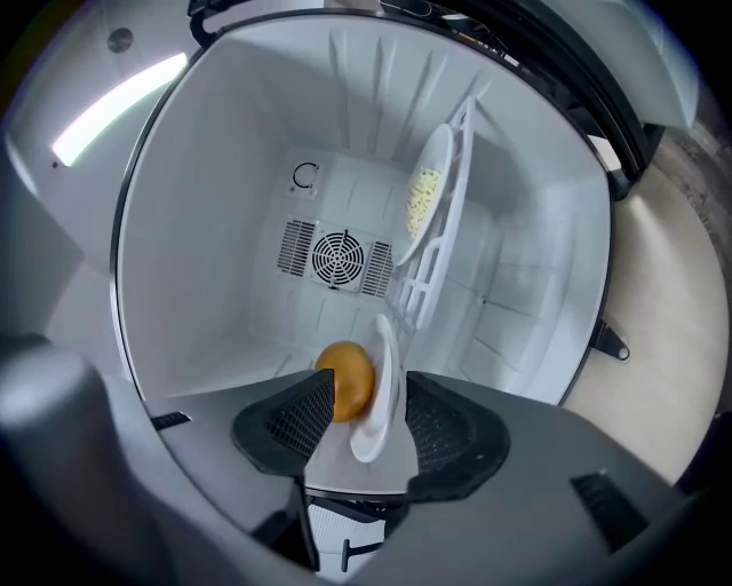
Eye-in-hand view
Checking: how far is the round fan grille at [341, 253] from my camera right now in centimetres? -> Roughly 25.1 cm
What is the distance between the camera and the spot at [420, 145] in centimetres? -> Roughly 17.4 cm
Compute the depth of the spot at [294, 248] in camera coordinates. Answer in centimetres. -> Roughly 25.6 cm
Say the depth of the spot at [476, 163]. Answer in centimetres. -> Roughly 16.6 cm
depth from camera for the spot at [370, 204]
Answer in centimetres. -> Roughly 24.9 cm
